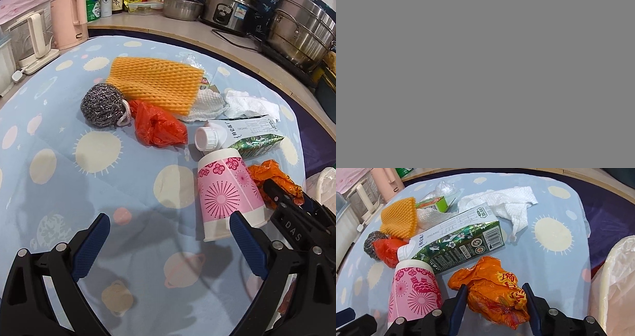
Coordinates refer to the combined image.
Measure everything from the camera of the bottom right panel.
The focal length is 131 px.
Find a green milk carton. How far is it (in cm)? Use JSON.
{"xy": [460, 241], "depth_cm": 13.1}
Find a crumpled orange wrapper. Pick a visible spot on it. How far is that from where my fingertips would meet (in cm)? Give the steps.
Where the fingertips would meet: pixel (496, 290), depth ≈ 12.9 cm
Crumpled orange wrapper: pixel (496, 292), depth ≈ 10.1 cm
Forward = object depth - fingertip depth = 10.1 - 12.9 = -2.8 cm
Right of the fingertips ≈ 0.0 cm
Down from the fingertips ≈ -0.6 cm
Distance = sqrt(forward^2 + right^2 + down^2) = sqrt((-2.8)^2 + 0.0^2 + (-0.6)^2) = 2.9 cm
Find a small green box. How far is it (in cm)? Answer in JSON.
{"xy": [435, 203], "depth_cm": 20.2}
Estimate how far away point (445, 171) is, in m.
0.392
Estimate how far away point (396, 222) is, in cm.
18.9
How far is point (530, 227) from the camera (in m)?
0.184
